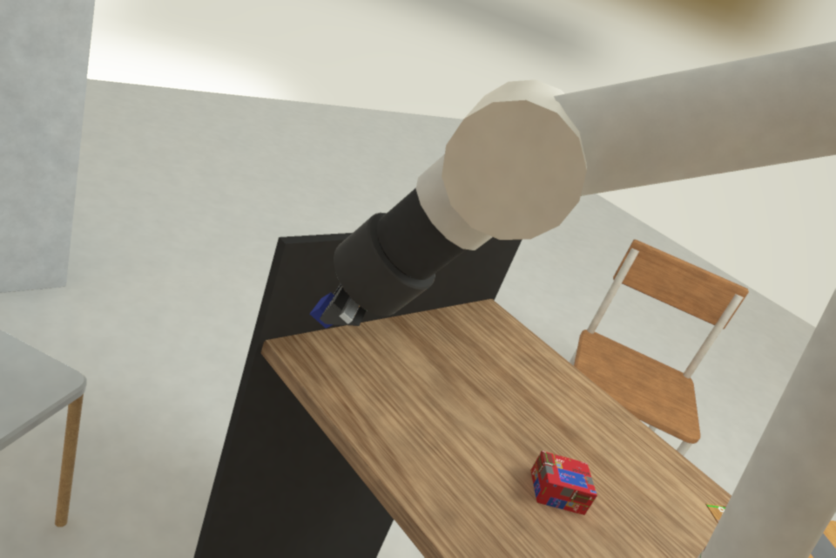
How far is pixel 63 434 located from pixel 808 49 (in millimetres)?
2001

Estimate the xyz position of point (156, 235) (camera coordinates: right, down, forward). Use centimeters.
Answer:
(-116.0, -19.1, 292.7)

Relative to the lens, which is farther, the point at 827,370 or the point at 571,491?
the point at 571,491

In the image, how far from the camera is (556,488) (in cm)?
92.8

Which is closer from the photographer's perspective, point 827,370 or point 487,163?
point 487,163

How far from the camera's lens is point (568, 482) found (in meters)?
0.936

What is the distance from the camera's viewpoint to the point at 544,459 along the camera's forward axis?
3.157 ft

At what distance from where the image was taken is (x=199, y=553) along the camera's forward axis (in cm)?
128.4

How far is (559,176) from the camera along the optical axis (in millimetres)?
423

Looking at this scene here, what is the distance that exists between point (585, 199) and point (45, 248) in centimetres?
446.8

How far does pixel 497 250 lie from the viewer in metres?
1.353

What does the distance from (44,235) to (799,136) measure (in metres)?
2.394

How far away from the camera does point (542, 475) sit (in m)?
0.948

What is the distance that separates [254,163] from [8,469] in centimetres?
257.1

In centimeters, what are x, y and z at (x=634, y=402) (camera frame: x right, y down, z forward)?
(70.3, 40.1, 214.6)

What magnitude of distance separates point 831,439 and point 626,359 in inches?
76.71

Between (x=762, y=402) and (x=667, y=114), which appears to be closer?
(x=667, y=114)

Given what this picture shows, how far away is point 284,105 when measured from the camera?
204.36 inches

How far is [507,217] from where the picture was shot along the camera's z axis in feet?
1.447

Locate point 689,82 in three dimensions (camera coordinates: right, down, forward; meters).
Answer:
(0.174, -0.126, 0.423)

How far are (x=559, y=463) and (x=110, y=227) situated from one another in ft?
8.182

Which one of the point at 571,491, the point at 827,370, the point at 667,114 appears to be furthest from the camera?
the point at 571,491

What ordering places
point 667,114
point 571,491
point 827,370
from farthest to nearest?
point 571,491 > point 827,370 > point 667,114
